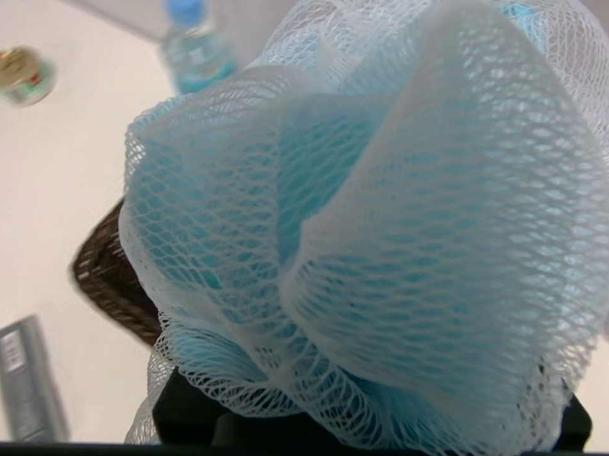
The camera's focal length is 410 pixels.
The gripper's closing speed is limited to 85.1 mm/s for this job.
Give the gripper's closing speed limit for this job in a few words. 85.1 mm/s
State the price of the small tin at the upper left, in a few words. Can't tell from the photo.
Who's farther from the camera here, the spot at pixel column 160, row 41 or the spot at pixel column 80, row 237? the spot at pixel column 160, row 41
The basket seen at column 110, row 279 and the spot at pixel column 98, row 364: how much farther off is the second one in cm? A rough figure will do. 11 cm
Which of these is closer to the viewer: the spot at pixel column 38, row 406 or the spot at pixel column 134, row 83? the spot at pixel column 38, row 406
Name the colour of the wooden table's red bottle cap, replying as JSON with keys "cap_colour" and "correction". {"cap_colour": "blue", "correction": "The bottle's cap is blue, not red, and the surface looks white rather than wooden."}
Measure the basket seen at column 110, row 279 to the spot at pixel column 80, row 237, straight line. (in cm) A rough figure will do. 21 cm
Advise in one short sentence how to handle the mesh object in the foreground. Grip it gently but firmly, since it is soft and its loose netting could snag.
